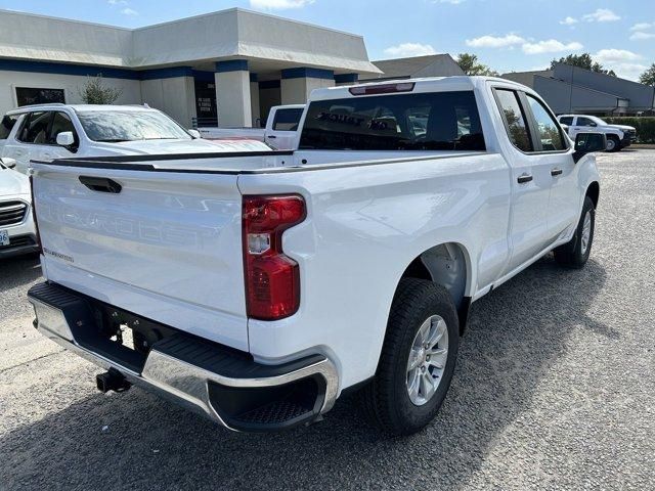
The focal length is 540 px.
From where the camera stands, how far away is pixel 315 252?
2150mm

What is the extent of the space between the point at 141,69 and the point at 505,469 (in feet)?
79.9

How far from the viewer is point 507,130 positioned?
156 inches

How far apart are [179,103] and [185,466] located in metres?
22.9

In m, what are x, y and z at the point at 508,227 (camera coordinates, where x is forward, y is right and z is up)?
(3.78, 1.25, 0.12)

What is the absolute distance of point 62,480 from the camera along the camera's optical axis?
2.71 metres

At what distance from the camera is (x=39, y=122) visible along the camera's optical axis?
888 cm

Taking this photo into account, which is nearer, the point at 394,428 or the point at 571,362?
the point at 394,428

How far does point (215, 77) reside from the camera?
22.5 metres

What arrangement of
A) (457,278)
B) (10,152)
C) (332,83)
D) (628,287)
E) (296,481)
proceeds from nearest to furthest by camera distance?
1. (296,481)
2. (457,278)
3. (628,287)
4. (10,152)
5. (332,83)

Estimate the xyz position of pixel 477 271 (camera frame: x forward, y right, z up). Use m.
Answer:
(3.42, 0.94, -0.16)

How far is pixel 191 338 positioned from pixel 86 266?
0.91 m

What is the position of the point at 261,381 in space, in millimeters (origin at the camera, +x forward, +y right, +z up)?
(2062, -250, -513)

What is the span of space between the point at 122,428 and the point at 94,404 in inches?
15.5

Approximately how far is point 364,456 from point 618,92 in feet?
200

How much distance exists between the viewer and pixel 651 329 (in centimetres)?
441

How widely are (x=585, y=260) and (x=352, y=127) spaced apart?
3478 millimetres

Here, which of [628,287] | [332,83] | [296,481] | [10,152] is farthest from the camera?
[332,83]

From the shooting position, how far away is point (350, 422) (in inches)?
124

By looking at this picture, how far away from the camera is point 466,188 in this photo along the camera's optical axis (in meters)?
3.16

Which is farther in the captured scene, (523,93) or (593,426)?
(523,93)

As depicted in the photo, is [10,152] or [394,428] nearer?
[394,428]

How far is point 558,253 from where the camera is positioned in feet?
19.4
